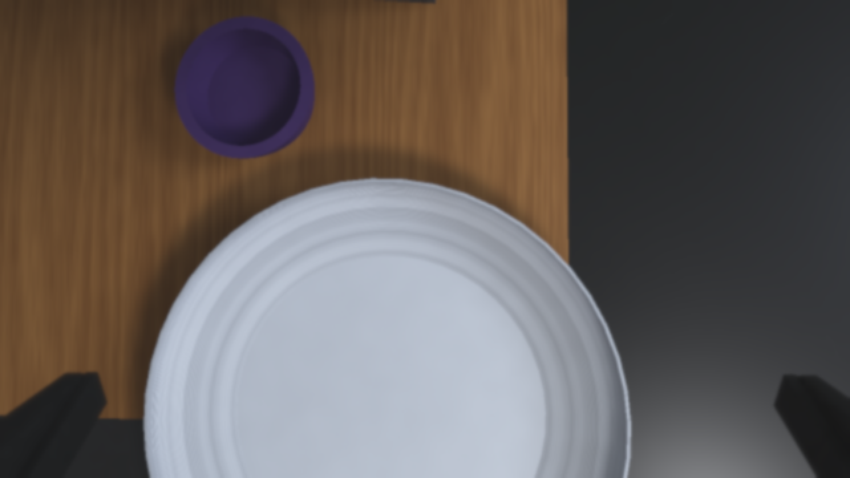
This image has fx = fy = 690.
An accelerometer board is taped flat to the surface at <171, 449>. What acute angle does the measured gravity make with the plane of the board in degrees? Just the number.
46
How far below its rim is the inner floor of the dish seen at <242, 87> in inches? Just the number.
0.5
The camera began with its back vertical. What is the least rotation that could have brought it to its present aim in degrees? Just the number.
83
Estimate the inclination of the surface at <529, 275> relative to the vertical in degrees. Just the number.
62
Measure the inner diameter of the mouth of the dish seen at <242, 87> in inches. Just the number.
1.8
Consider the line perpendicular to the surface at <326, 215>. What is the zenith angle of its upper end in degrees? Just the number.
33
